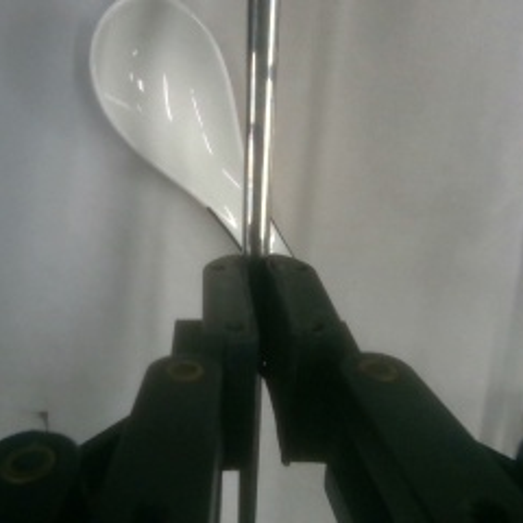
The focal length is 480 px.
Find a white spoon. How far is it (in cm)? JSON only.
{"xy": [160, 77], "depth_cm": 15.0}
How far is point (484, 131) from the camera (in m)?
0.190
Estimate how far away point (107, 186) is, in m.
0.164
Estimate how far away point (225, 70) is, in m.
0.157
